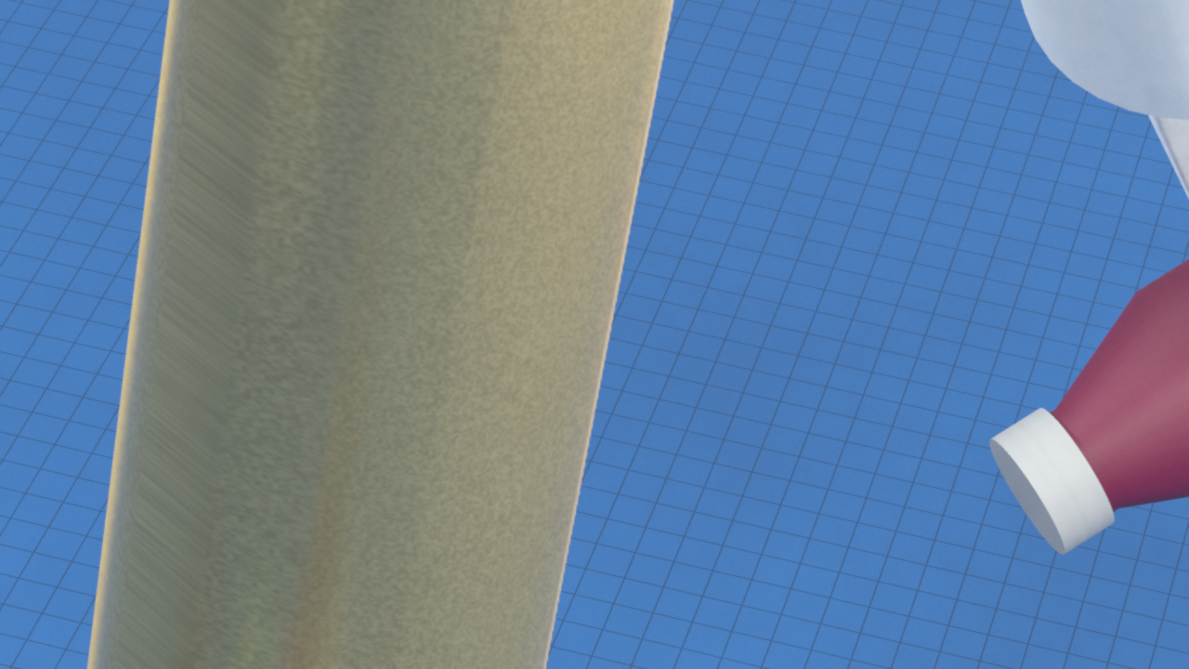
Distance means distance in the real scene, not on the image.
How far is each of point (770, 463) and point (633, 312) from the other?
0.082 meters

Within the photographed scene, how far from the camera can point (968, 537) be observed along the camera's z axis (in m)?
1.324

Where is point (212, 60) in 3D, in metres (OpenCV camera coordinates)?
(-0.055, -0.039, 0.631)

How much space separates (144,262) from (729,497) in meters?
0.677

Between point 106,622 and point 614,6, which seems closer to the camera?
point 614,6

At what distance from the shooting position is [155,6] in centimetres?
151.5

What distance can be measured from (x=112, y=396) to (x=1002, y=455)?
449 millimetres

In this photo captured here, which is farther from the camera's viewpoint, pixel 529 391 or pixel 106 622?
pixel 106 622

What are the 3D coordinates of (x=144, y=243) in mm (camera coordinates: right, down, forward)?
(-68, -14, 666)

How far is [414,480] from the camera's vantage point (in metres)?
0.652

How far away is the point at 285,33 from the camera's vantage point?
618 mm

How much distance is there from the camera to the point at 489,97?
61.8 centimetres

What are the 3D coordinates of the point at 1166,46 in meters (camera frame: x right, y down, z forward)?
(0.108, -0.054, 0.836)

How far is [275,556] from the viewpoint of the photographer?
0.660 meters

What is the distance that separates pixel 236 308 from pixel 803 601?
66.9cm

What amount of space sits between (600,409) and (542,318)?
71.5 cm

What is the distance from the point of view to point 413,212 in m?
0.627

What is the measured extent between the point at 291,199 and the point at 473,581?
2.87 inches

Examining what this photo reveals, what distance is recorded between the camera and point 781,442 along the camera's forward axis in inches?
53.27

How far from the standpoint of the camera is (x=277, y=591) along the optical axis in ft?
2.177
